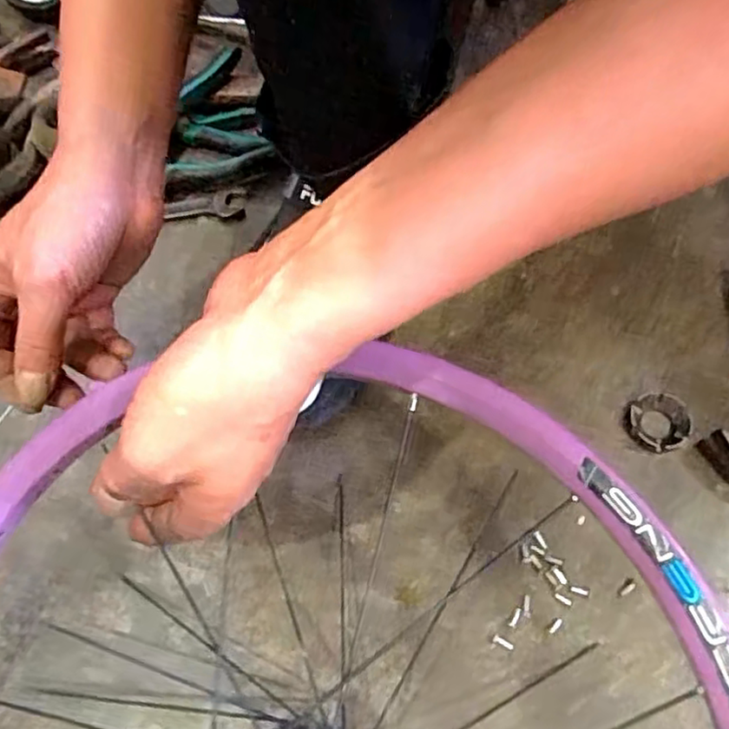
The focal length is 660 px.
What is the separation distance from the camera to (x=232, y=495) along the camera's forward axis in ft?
0.836

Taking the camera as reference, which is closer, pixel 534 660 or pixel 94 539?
pixel 534 660

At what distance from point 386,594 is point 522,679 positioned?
91 millimetres

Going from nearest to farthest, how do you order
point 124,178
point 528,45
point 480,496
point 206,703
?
point 528,45, point 124,178, point 206,703, point 480,496

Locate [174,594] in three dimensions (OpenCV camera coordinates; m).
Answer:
(-0.120, 0.144, 0.414)

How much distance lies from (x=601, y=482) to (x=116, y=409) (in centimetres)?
24.1

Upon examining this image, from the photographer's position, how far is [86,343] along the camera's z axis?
392 mm

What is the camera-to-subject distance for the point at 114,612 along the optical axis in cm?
41.2

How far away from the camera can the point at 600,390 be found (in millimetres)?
465

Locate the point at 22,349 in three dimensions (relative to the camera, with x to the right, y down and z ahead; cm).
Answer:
(-17.6, -0.8, 34.1)

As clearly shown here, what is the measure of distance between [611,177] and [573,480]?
0.126 meters

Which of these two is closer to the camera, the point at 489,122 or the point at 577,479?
the point at 489,122

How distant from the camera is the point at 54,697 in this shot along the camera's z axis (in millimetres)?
394

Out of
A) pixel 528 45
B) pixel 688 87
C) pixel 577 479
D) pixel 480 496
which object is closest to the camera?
pixel 688 87

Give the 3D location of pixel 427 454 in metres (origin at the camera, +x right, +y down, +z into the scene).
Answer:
(0.043, 0.061, 0.449)

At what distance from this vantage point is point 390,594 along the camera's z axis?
408 mm

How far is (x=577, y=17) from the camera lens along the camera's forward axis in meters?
0.227

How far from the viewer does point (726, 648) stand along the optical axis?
249 mm

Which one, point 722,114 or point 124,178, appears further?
point 124,178

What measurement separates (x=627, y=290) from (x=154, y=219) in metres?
0.344

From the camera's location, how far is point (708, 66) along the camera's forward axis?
208mm

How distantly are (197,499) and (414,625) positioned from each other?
199mm

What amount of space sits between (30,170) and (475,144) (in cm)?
47.9
